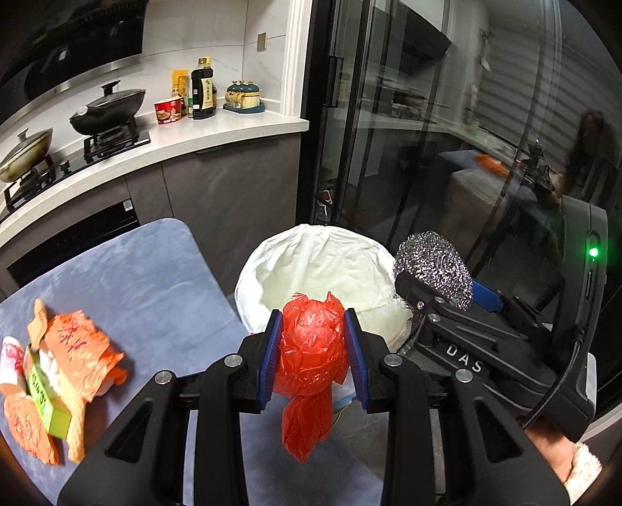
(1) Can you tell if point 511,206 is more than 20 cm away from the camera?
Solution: Yes
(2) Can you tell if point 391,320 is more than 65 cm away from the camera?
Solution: No
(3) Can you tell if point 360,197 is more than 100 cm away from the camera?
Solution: No
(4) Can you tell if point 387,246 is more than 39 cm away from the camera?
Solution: Yes
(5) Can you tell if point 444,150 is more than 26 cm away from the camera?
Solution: Yes
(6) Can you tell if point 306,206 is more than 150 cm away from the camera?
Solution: No
